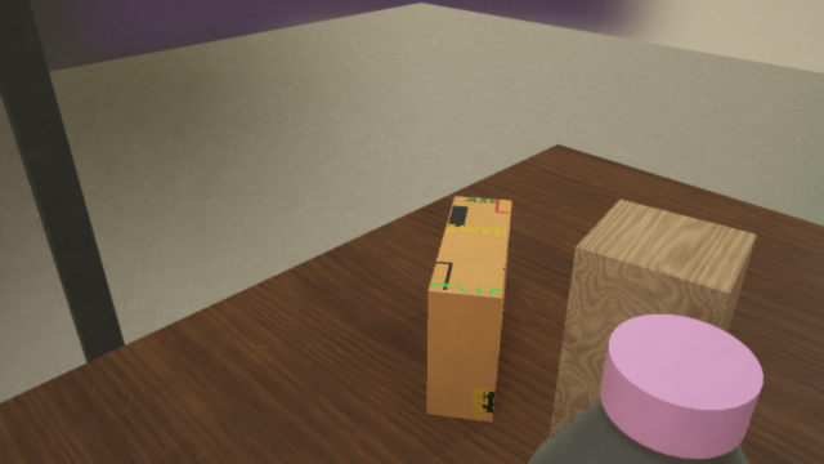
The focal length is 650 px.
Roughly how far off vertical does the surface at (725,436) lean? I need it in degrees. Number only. 0
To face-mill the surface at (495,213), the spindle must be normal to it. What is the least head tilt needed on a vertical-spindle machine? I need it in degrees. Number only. 0
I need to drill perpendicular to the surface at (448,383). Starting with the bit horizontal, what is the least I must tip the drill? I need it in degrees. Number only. 0
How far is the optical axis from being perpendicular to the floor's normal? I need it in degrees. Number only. 29
